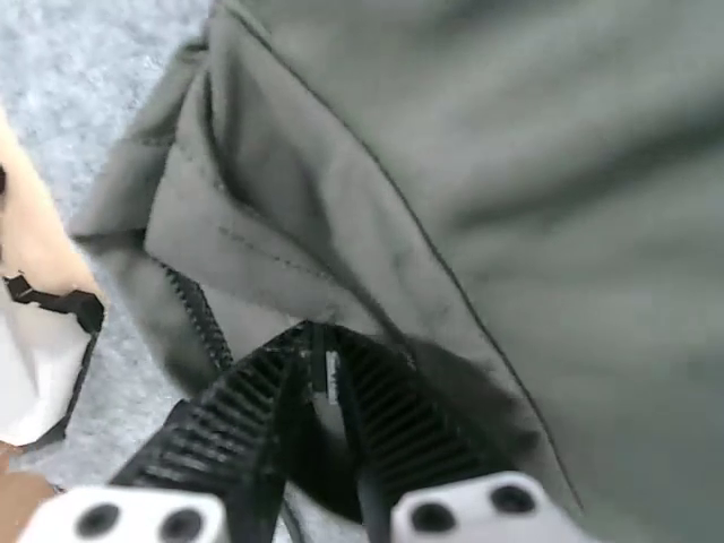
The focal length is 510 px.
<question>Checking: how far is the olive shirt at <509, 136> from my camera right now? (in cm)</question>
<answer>approx. 9.4 centimeters</answer>
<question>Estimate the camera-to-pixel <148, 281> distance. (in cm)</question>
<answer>approx. 12.5 centimeters</answer>
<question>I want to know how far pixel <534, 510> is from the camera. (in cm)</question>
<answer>approx. 7.5 centimeters</answer>
